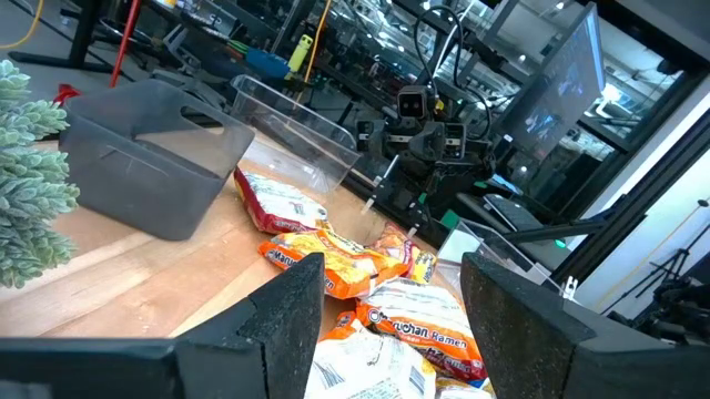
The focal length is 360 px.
Need depth of the packets at pixel 333,257 from the camera.
1: 175 mm
2: 834 mm
3: 382 mm
4: 80 mm
Answer: 3
What's the z-distance of the spot at 563,106 from the camera?
1: 1794 mm
2: 1154 mm
Answer: 2
Which is nearest the camera out of the spot at 452,233 and the spot at 242,133?
1: the spot at 242,133
2: the spot at 452,233
Answer: 1
For this image, is the camera closer to the spot at 24,226 or not, when compared with the spot at 601,216?
1: No
2: Yes
Answer: 2
Estimate depth: the spot at 595,320.
1: 29 mm
2: 64 mm
Answer: 2
Estimate the distance between the camera and the spot at 594,261.
1: 343 mm
2: 708 mm
3: 1461 mm
Answer: 2
If I drew a straight line from the packets at pixel 333,257 to the spot at 24,226, how long would it be?
1: 116 mm
2: 53 mm
3: 251 mm
Answer: 3
How much distance lies between the spot at 594,261 and the spot at 601,216, point to point?
1: 142 mm
2: 89 mm
3: 56 mm
4: 35 mm
Answer: 2
